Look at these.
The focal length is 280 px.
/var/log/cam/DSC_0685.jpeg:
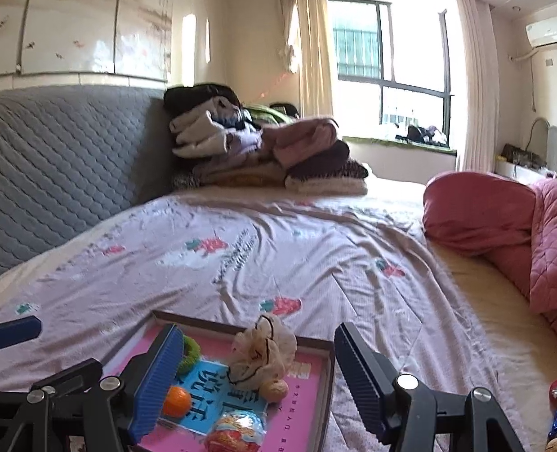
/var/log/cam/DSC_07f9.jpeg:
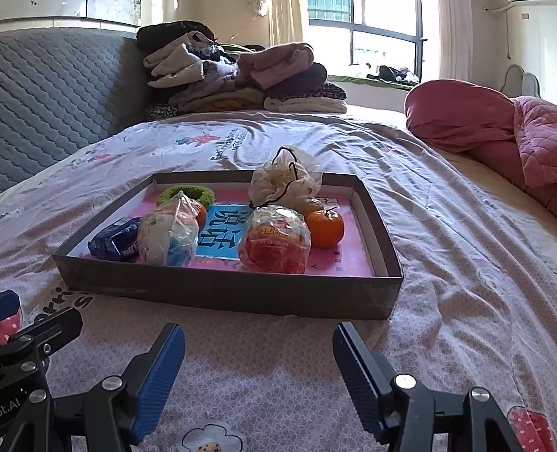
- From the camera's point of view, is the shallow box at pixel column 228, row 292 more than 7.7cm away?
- yes
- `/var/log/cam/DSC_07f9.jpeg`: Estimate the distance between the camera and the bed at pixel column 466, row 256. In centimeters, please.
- The camera sees the bed at pixel column 466, row 256 at a depth of 23.5cm.
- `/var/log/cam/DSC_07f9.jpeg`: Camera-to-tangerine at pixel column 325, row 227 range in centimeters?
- Measured from the camera, the tangerine at pixel column 325, row 227 is 24.7cm away.
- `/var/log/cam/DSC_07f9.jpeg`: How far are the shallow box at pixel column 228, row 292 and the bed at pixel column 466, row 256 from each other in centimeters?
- A string stretched from the shallow box at pixel column 228, row 292 to the bed at pixel column 466, row 256 would measure 23.5cm.
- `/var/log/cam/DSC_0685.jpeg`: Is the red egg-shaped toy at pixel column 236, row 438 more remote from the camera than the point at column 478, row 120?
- no
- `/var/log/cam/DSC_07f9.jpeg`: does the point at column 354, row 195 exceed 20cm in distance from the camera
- yes
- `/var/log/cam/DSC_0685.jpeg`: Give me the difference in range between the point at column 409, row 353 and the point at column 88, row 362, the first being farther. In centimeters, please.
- Taking the point at column 88, row 362 as the reference, the point at column 409, row 353 is farther away by 23.6cm.
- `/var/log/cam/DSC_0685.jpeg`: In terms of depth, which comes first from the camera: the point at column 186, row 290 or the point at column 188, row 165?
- Weighing the point at column 186, row 290 against the point at column 188, row 165 for camera distance, the nearer is the point at column 186, row 290.
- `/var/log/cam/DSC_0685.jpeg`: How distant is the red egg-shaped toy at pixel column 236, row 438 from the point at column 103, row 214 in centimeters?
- The distance of the point at column 103, row 214 from the red egg-shaped toy at pixel column 236, row 438 is about 102.4cm.
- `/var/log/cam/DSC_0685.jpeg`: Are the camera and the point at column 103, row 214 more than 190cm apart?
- no
